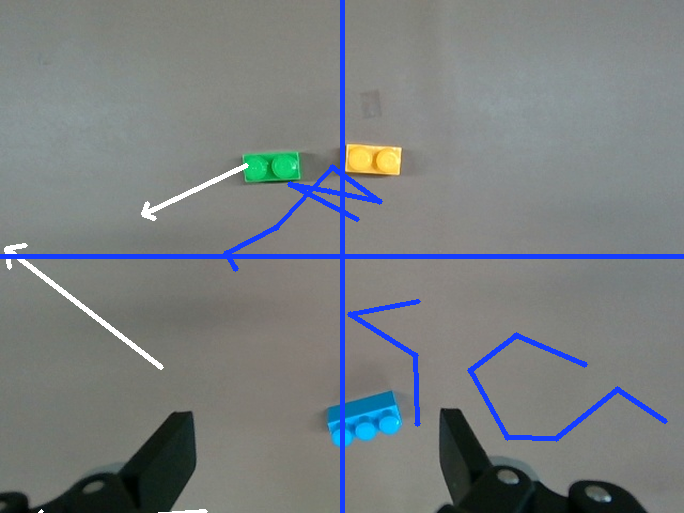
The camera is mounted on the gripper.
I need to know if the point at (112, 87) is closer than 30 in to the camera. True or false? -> True
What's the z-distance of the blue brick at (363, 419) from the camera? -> About 21.2 in
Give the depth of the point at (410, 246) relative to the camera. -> About 20.8 in
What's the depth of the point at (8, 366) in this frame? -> About 21.3 in
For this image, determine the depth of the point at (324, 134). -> About 19.5 in
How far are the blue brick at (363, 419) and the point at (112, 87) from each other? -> About 19.8 in
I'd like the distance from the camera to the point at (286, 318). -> About 21.4 in
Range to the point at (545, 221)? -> About 20.8 in
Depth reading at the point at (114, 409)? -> About 22.1 in
